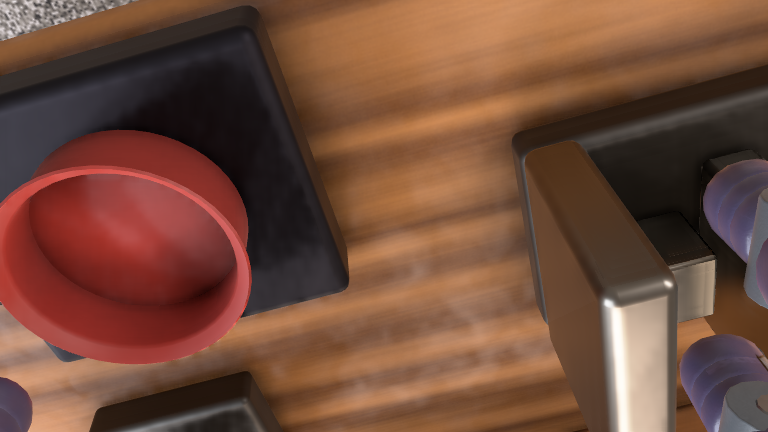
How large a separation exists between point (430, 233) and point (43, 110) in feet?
0.811

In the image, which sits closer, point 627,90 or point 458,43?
point 458,43

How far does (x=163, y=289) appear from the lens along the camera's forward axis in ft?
1.291

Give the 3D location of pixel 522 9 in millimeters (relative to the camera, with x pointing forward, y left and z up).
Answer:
(370, -78, 117)

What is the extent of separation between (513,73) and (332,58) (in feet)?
0.355

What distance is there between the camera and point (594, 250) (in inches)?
11.80

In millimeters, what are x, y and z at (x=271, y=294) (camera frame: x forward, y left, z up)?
(410, 70, -49)

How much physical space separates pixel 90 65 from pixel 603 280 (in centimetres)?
26.7

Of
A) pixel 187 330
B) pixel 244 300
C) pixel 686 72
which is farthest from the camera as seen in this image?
pixel 686 72

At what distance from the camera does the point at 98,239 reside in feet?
1.210

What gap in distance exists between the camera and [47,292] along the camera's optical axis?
0.363 meters

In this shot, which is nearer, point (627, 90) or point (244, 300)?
point (244, 300)

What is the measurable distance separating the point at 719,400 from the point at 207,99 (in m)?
0.270

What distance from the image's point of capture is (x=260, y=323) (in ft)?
1.596

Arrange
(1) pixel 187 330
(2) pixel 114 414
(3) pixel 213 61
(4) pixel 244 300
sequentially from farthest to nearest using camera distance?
(2) pixel 114 414 → (1) pixel 187 330 → (4) pixel 244 300 → (3) pixel 213 61

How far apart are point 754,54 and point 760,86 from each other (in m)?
0.030

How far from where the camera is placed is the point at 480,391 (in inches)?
21.81

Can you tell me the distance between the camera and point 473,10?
368 mm

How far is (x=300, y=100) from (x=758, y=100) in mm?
267

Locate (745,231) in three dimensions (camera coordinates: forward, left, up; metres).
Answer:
(0.127, -0.070, -0.003)

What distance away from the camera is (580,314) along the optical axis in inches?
13.03

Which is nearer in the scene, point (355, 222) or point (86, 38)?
point (86, 38)

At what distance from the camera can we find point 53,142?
338 millimetres
